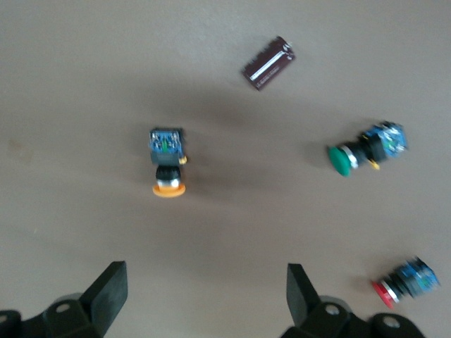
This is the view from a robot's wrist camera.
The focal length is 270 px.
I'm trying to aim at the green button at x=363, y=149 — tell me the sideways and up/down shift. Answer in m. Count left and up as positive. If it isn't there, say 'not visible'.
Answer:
-0.170, 0.066
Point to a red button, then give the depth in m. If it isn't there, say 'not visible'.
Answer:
x=405, y=280, 0.379m
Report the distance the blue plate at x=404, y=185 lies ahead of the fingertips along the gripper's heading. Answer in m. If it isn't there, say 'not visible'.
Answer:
not visible
